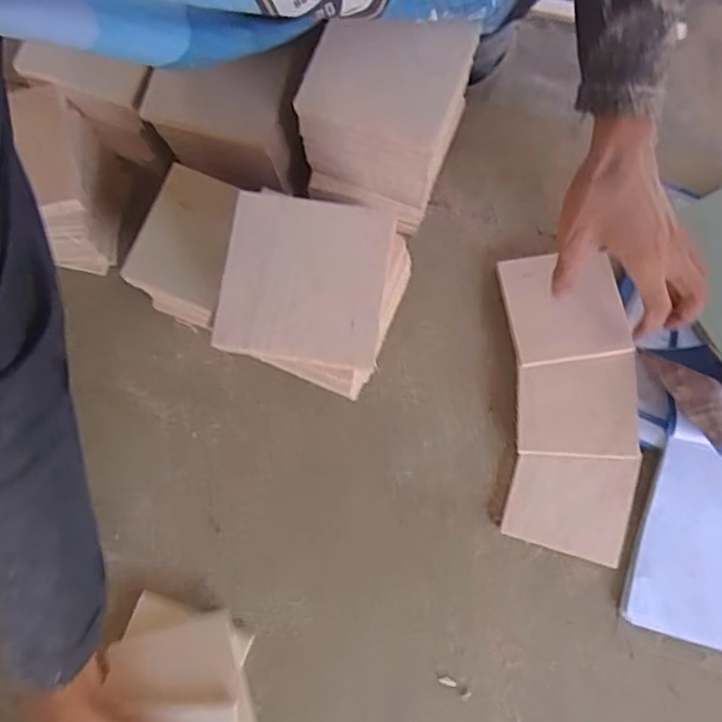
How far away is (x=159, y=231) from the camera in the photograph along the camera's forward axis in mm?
507

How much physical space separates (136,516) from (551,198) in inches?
18.61

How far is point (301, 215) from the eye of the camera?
40.2 centimetres

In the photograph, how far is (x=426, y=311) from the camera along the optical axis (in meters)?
0.583

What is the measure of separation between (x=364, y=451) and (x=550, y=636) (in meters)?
0.218

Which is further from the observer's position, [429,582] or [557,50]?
[557,50]

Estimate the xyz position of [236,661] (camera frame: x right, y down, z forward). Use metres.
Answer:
(-0.102, 0.248, 0.523)

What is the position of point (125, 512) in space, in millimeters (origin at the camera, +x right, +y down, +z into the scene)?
(-206, 133, 556)

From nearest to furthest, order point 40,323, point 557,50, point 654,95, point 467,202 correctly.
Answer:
point 40,323 → point 654,95 → point 467,202 → point 557,50

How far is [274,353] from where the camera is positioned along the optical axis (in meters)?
0.386

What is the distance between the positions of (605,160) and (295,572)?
1.342 feet

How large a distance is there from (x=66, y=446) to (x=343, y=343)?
0.672ft

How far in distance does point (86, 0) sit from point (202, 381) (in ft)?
1.110

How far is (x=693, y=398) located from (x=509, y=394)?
149 millimetres

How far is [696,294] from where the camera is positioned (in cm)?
49.1

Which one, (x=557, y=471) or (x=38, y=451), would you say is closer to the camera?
(x=38, y=451)

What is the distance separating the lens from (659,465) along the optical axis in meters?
0.544

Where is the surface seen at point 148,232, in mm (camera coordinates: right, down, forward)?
(-170, -103, 507)

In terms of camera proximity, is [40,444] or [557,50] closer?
[40,444]

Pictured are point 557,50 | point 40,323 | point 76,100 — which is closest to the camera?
point 40,323

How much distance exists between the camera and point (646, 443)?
0.552m

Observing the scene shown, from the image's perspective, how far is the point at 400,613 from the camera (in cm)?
53.9

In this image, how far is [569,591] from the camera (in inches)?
21.11
